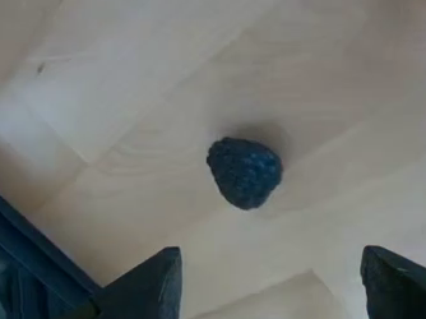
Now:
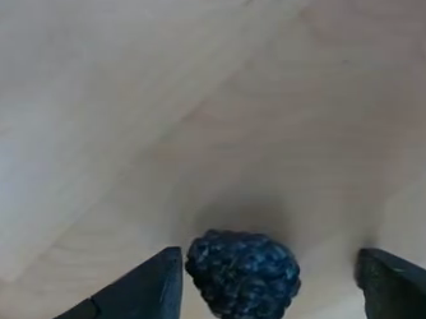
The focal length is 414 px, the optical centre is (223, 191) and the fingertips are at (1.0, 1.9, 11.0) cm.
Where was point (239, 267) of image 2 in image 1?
[239, 160]
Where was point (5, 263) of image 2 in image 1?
[88, 151]
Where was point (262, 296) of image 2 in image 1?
[252, 180]
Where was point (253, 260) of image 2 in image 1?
[249, 157]
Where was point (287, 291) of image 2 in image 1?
[271, 179]
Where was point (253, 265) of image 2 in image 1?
[249, 159]
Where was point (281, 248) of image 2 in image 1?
[270, 152]
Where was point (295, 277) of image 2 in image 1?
[279, 173]
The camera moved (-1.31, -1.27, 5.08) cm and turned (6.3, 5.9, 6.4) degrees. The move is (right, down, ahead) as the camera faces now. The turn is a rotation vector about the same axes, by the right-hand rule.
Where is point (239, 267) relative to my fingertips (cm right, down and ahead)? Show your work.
Same point in image 1: (239, 160)
Lens distortion: small
With the camera's turn undone = (239, 160) rotated by (-6.3, -5.9, -6.4) degrees = (195, 206)
Disparity in y = 206 − 267 = -61 px
Pixels from centre = 206 − 191 = 15 px
Depth = (focal length × move down − pixels from centre × move ahead) ÷ disparity = (414 × (-1.27) − 15 × 5.08) ÷ (-61) = (-525.78 − 76.2) ÷ (-61) = -601.98 ÷ (-61) = 9.9 cm
Right of the camera = (x − centre x) × depth ÷ focal length = (239 − 223) × 9.9 ÷ 414 = 0.4 cm
Down from the camera = (y − centre y) × depth ÷ focal length = (267 − 191) × 9.9 ÷ 414 = 1.8 cm
From the fingertips = (right, down, depth) − fingertips = (0.4, 1.8, 9.9) − (1.0, 1.9, 11.0) = (-0.6, -0.1, -1.1) cm
Between the fingers? yes
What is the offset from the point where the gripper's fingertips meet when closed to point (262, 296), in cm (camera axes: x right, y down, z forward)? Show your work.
Same point in image 1: (252, 180)
Lens distortion: small
With the camera's turn undone = (252, 180) rotated by (-6.3, -5.9, -6.4) degrees = (211, 225)
Disparity in y = 225 − 296 = -71 px
Pixels from centre = 225 − 191 = 34 px
Depth = (focal length × move down − pixels from centre × move ahead) ÷ disparity = (414 × (-1.27) − 34 × 5.08) ÷ (-71) = (-525.78 − 172.72) ÷ (-71) = -698.5 ÷ (-71) = 9.8 cm
Right of the camera = (x − centre x) × depth ÷ focal length = (262 − 223) × 9.8 ÷ 414 = 0.9 cm
Down from the camera = (y − centre y) × depth ÷ focal length = (296 − 191) × 9.8 ÷ 414 = 2.5 cm
From the fingertips = (right, down, depth) − fingertips = (0.9, 2.5, 9.8) − (1.0, 1.9, 11.0) = (-0.1, 0.6, -1.2) cm
Between the fingers? yes
